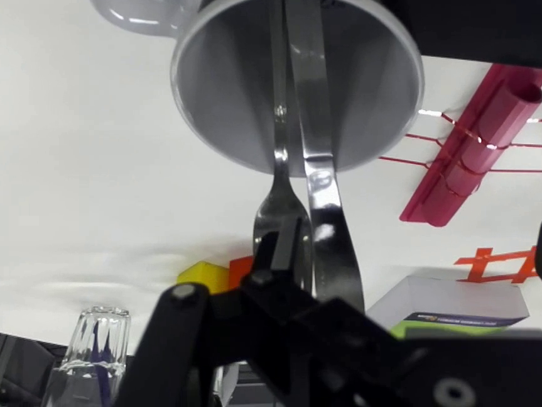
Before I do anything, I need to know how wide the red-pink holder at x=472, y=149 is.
39 millimeters.
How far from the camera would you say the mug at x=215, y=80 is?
166 millimeters.
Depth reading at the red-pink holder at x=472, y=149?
314 millimeters.
